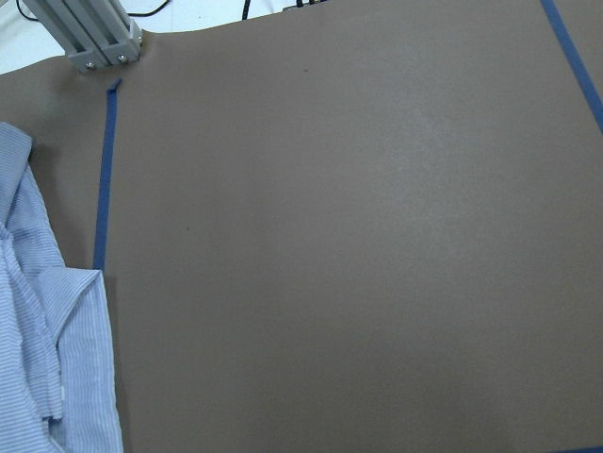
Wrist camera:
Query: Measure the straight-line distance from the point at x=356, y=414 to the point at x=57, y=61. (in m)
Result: Close to 0.436 m.
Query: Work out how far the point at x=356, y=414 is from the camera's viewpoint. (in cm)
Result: 27.2 cm or so.
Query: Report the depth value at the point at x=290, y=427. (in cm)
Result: Estimated at 27.5 cm.
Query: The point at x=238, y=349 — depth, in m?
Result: I'd say 0.301 m.
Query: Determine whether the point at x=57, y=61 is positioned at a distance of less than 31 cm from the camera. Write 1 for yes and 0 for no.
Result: 0
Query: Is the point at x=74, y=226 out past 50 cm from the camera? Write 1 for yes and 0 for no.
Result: 0
